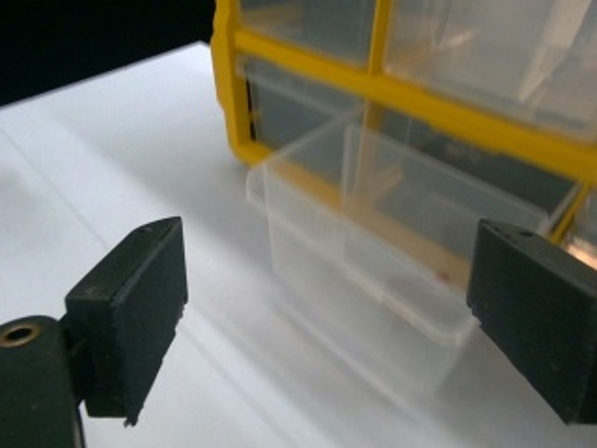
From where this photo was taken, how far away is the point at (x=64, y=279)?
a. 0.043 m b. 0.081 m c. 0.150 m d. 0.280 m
d
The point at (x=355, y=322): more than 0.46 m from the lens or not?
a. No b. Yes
a
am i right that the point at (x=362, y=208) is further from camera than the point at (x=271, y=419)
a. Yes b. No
a
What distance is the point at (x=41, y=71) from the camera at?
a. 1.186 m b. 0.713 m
b
